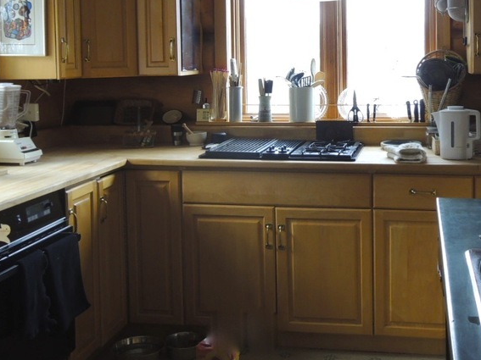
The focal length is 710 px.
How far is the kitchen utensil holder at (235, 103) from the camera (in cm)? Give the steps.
Opposite edges: (235, 85), (235, 122)
Actual size ≈ 20.9 cm
Apparent size = 122 - 85 = 37 px
Distance from the camera = focal length × actual size / apparent size = 710 × 20.9 / 37 = 401.1 cm
